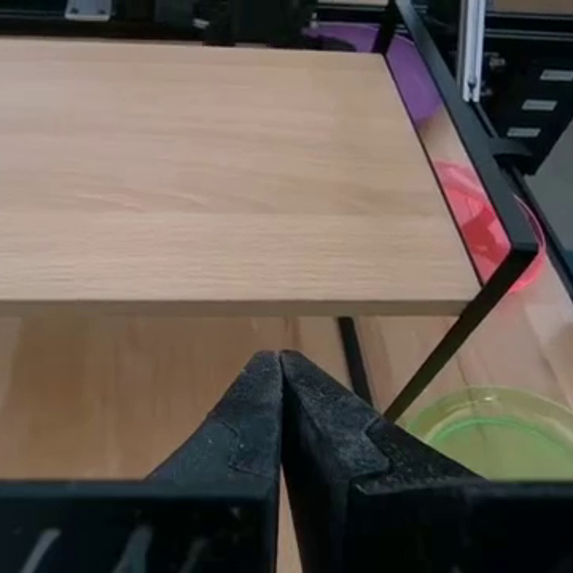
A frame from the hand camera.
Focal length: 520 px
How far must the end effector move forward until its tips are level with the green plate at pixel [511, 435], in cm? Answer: About 18.9 centimeters.
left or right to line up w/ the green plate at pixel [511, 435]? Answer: Confirmed: right.
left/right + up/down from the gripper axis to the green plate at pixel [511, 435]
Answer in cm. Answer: The gripper should go 17.3 centimeters right and 14.9 centimeters down.
